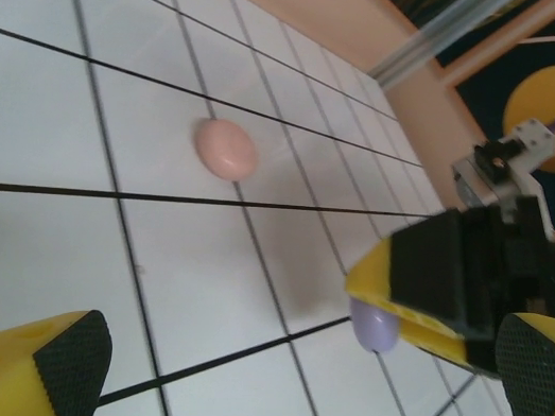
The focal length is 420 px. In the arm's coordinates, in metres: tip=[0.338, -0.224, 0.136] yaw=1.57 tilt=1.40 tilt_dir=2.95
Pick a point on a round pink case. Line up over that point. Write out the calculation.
Round pink case: pixel (225, 149)
Spot straight below the gripper: below the image
Error right in the image: about 0.031 m
Error up in the image: about 0.192 m
Image right, in the arm's axes = (cos(yaw), sin(yaw)) = (cos(1.57), sin(1.57)) = (0.001, 1.000)
Image up, in the arm's axes = (-sin(yaw), cos(yaw)) = (-1.000, 0.001)
Move = error right * image right + error up * image up = 0.031 * (0.001, 1.000) + 0.192 * (-1.000, 0.001) = (-0.192, 0.031) m
Target = tip + move = (0.338, -0.224) + (-0.192, 0.031) = (0.146, -0.193) m
Length of the move = sqrt((-0.192)^2 + 0.031^2) = 0.194 m
Already lined up (within 0.02 m)? 0.194 >= 0.02, so no
